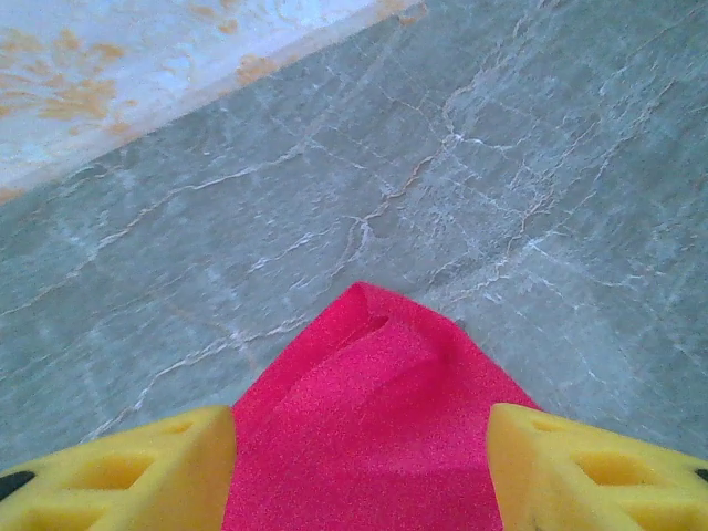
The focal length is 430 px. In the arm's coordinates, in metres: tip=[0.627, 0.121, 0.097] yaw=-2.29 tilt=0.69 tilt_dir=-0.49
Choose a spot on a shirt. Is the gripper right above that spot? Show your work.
Shirt: pixel (371, 377)
Where the gripper would land: (390, 400)
Offset right in the picture ≈ -0.007 m
Offset up in the picture ≈ 0.008 m
Picture right, in the arm's axes = (cos(yaw), sin(yaw)) = (cos(-2.29), sin(-2.29)) = (-0.659, -0.752)
Picture up, in the arm's axes = (-sin(yaw), cos(yaw)) = (0.752, -0.659)
Move = offset right × picture right + offset up × picture up = -0.007 × (-0.659, -0.752) + 0.008 × (0.752, -0.659) = (0.011, 0.000) m
Goal = tip + move = (0.627, 0.121) + (0.011, 0.000) = (0.638, 0.121) m
Distance to move = √(0.011² + 0.000²) = 0.011 m
Lined up (within 0.02 m)? 0.011 < 0.02, so yes
